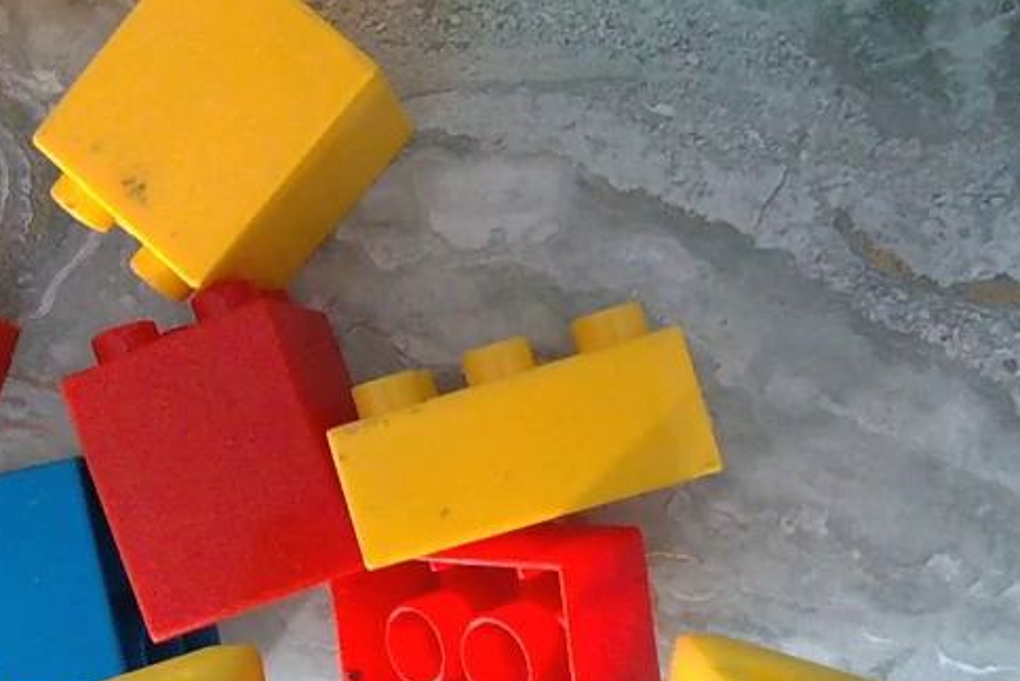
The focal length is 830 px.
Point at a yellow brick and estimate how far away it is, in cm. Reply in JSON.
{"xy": [521, 443], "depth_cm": 11.1}
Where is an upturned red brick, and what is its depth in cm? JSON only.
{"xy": [500, 654], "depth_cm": 11.4}
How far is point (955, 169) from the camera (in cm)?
13.0
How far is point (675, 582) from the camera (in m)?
0.135
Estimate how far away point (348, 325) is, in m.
0.140
